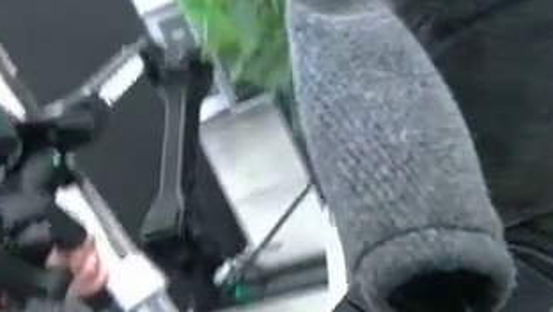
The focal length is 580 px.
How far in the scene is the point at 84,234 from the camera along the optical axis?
604 millimetres

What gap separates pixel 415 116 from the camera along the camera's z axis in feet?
0.242

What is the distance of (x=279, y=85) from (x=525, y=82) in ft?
1.177

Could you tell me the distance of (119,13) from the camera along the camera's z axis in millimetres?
3307

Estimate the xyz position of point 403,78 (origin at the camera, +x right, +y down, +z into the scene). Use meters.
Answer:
(0.017, -0.010, 0.076)

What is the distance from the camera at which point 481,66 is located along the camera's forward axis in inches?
4.36

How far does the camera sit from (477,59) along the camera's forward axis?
110 millimetres

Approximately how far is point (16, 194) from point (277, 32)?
0.322 meters

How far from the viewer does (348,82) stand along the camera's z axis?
7.8cm

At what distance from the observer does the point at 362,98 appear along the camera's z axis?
0.250 ft

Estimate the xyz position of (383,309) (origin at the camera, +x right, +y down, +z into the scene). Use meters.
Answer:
(0.013, 0.019, 0.068)

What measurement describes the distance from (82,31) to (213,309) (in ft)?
8.250

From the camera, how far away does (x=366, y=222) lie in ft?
0.229

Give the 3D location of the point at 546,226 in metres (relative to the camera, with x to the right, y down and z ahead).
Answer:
(0.064, 0.017, 0.127)

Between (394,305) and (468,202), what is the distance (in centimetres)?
1.6

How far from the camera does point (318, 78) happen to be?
8.0cm
